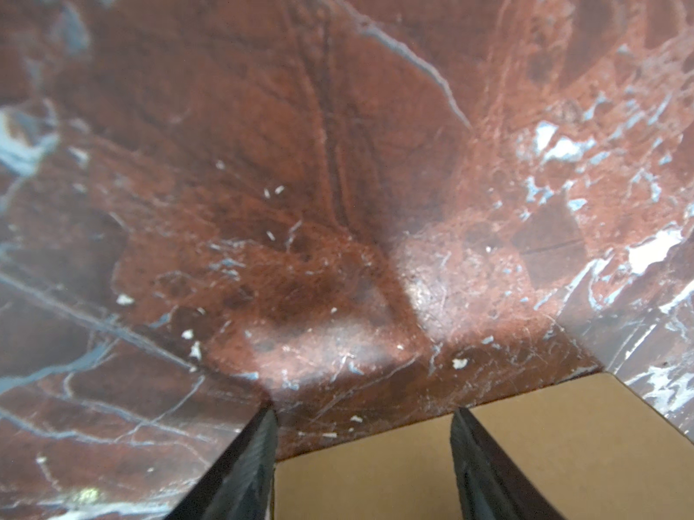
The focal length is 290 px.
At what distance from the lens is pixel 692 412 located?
17.8 centimetres

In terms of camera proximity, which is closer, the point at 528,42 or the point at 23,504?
the point at 528,42

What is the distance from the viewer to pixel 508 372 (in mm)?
114

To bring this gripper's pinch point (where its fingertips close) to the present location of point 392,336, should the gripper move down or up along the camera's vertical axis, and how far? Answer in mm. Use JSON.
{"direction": "up", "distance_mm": 28}

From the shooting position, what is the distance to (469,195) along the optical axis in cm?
7.4

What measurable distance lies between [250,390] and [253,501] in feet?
0.09

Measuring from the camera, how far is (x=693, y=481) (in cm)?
9.0

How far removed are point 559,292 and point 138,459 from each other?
0.479 ft

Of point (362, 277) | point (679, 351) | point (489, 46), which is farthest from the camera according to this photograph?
point (679, 351)

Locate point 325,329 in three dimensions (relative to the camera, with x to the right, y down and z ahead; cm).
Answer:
(-0.6, 1.9, 8.5)

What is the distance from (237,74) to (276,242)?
0.03 meters

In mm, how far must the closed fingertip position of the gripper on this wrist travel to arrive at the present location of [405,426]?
31

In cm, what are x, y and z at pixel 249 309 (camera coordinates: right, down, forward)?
(-2.5, 1.2, 7.7)

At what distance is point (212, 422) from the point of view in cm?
9.3

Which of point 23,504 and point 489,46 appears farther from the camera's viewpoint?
point 23,504

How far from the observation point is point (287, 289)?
0.251 ft

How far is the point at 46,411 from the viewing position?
79 millimetres

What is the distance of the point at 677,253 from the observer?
0.10 meters

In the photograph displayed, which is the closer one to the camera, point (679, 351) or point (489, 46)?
point (489, 46)

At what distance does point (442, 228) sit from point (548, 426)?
3.62 inches

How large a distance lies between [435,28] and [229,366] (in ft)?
0.30

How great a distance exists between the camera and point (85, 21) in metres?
0.05

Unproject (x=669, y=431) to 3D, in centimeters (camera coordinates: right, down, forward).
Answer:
(12.3, 6.1, 10.4)

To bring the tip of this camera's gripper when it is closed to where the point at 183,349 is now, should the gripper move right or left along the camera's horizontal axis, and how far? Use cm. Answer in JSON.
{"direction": "left", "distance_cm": 4.7}

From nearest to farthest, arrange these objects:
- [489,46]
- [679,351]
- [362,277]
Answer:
[489,46] < [362,277] < [679,351]

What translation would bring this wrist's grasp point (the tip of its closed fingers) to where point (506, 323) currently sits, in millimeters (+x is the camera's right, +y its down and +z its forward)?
(52, -30, 6)
